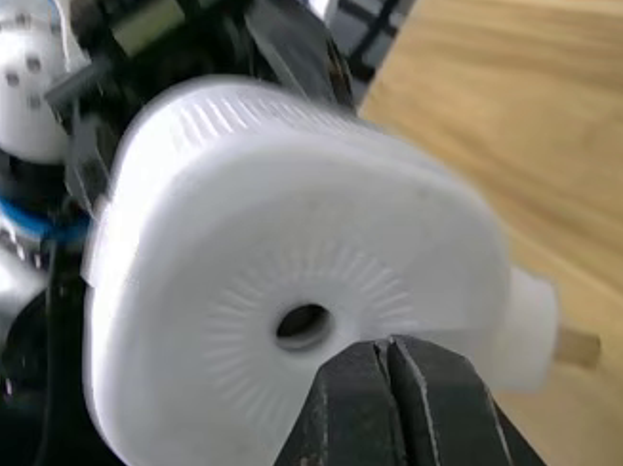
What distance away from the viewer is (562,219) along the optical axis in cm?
40.2

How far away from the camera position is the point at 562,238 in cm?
39.6

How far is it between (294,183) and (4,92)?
9.24 inches

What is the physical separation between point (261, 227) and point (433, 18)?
582 mm

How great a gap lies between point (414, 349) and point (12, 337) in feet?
1.027

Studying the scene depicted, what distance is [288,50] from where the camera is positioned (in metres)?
0.184

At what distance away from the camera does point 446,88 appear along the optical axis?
0.572 metres

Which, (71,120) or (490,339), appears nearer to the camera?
(490,339)

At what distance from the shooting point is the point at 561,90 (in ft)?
1.482

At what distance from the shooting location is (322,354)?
0.350ft

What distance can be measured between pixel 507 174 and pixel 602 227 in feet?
0.318

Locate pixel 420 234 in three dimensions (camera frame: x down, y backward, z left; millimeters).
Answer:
(0, -100, -15)

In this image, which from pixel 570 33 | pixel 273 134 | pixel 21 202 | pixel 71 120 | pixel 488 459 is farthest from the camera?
pixel 570 33

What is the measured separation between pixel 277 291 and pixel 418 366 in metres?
0.028

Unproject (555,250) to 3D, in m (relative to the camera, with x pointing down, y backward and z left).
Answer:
(0.009, -0.398, -0.131)

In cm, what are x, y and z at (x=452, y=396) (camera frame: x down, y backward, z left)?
(1.6, -7.4, -1.4)

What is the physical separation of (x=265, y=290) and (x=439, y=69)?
0.524 metres

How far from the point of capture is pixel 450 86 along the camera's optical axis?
22.45 inches

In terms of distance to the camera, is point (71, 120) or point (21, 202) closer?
point (71, 120)

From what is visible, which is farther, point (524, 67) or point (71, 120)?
point (524, 67)

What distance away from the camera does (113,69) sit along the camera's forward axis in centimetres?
19.5

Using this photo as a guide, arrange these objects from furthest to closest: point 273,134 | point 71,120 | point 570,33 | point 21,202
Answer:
point 570,33
point 21,202
point 71,120
point 273,134

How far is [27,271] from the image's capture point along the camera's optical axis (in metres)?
0.357
